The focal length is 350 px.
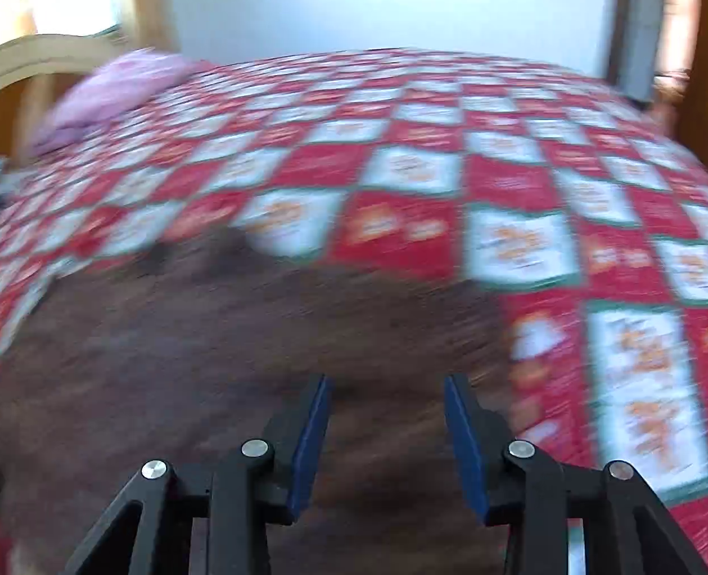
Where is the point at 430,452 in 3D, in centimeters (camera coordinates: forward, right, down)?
(13.5, 3.2, 7.1)

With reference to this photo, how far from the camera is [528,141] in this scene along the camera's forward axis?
35.5 centimetres

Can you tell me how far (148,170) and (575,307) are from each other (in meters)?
0.530

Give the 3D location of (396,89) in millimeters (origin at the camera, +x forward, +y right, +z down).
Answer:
(520, 66, -338)

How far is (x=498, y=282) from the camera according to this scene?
0.692 ft

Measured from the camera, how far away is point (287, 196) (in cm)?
29.5

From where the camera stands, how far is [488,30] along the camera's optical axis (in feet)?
4.482

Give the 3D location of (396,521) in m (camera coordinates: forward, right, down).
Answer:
(0.117, 0.015, 0.095)

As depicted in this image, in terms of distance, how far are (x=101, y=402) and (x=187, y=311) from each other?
8.1 centimetres

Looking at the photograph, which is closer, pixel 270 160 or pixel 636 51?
pixel 270 160

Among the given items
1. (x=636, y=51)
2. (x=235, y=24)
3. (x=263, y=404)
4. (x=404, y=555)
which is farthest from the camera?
(x=636, y=51)

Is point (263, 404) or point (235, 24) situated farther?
point (235, 24)

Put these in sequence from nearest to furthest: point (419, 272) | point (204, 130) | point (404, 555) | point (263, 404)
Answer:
point (404, 555) → point (263, 404) → point (419, 272) → point (204, 130)

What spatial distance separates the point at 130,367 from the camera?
0.166 metres

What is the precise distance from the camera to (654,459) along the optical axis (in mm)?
113

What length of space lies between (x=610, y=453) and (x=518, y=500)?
0.120m

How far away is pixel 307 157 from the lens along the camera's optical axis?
1.131ft

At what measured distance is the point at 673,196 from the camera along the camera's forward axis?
0.266 metres

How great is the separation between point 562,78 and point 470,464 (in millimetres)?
881

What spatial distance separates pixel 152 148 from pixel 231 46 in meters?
1.723

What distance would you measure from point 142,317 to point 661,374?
33.3 cm

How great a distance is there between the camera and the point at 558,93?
50.1cm
